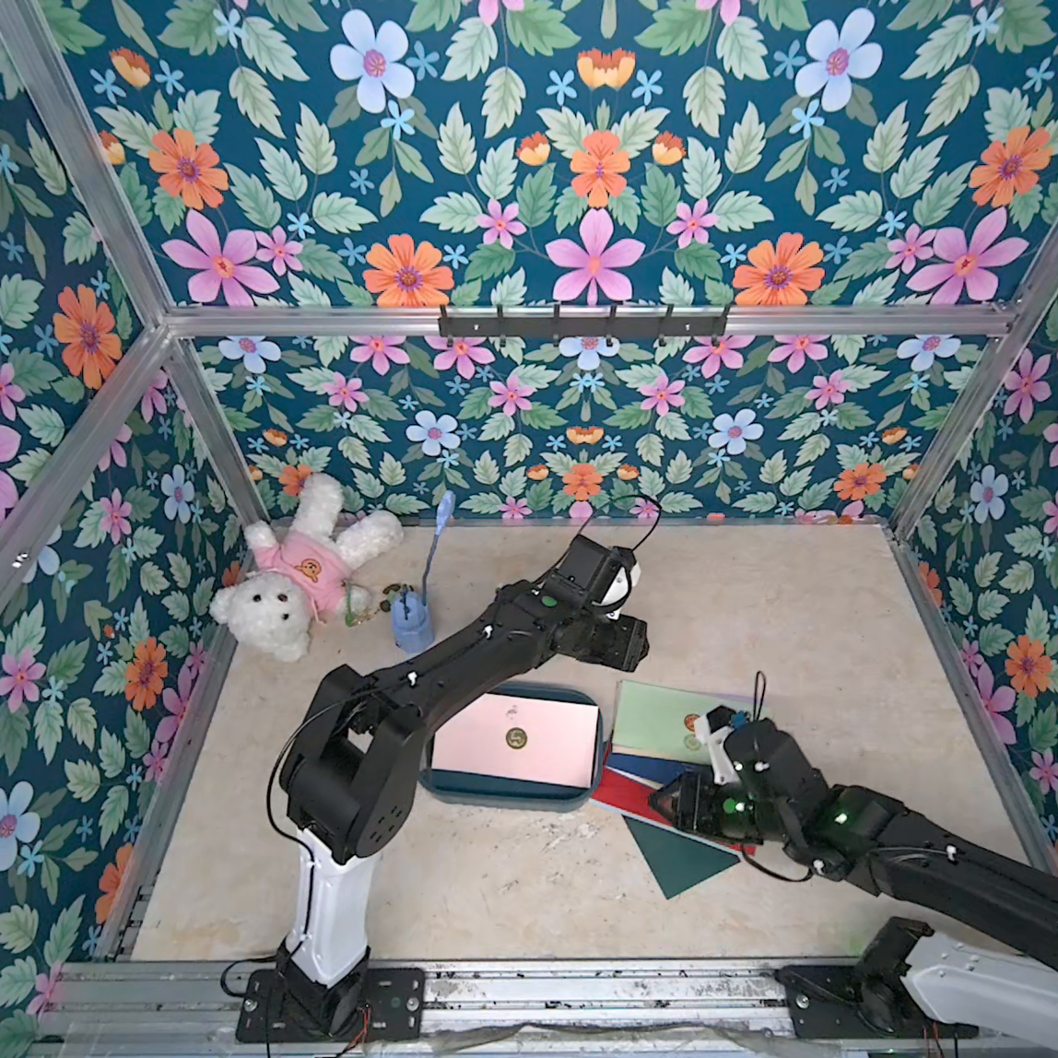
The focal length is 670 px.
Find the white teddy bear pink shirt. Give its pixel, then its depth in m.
(294, 581), 1.032 m
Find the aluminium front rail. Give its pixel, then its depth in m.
(112, 1034), 0.771 m
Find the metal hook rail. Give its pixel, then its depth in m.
(499, 327), 0.933 m
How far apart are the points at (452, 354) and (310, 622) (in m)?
0.466
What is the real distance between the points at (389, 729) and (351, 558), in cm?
65.0
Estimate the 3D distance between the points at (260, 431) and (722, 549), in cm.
81.2
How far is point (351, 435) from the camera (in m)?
1.117
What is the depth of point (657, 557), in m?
1.185
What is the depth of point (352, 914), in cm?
61.2
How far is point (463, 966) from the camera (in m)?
0.788
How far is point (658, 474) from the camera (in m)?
1.189
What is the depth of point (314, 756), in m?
0.526
